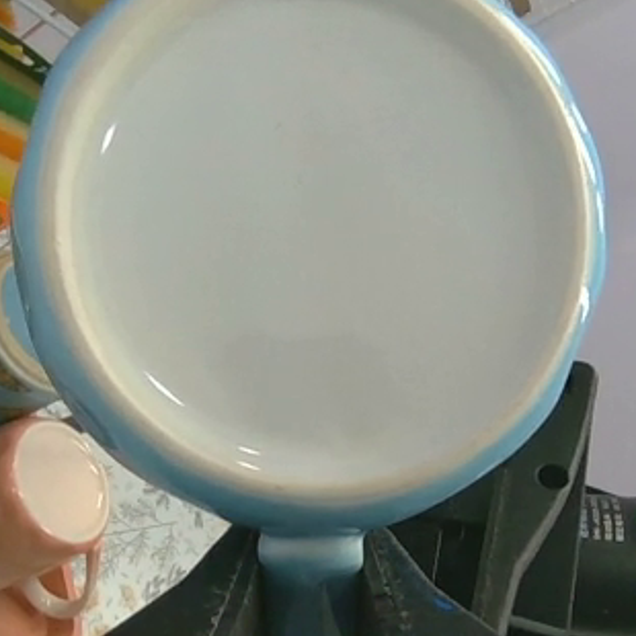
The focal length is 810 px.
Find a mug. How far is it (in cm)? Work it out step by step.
Position in the image: (308, 298)
Endpoints: (98, 441), (568, 93)
Apparent span = sqrt((568 - 98)**2 + (441 - 93)**2) = 585 px
Physical span ~ 7.6 cm
Depth = focal length * physical span / apparent span = 810 * 7.6 / 585 = 10.5 cm
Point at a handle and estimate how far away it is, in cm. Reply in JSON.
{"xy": [308, 573], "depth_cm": 11.4}
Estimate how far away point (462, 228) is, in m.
0.103
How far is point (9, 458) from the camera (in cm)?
41.7
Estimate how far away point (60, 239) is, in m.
0.099
